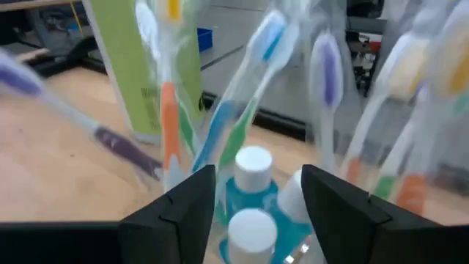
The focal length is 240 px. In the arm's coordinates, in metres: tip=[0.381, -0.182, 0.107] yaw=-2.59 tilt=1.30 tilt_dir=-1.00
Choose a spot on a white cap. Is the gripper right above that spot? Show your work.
White cap: pixel (251, 226)
Where the gripper would land: (258, 209)
Offset right in the picture ≈ -0.004 m
Offset up in the picture ≈ -0.010 m
Picture right, in the arm's axes = (cos(yaw), sin(yaw)) = (cos(-2.59), sin(-2.59)) = (-0.852, -0.524)
Picture up, in the arm's axes = (-sin(yaw), cos(yaw)) = (0.524, -0.852)
Move = offset right × picture right + offset up × picture up = -0.004 × (-0.852, -0.524) + (-0.010) × (0.524, -0.852) = (-0.002, 0.011) m
Target = tip + move = (0.381, -0.182) + (-0.002, 0.011) = (0.379, -0.171) m
Length of the move = √((-0.002)² + 0.011²) = 0.011 m
Lined up (within 0.02 m)? 0.011 < 0.02, so yes
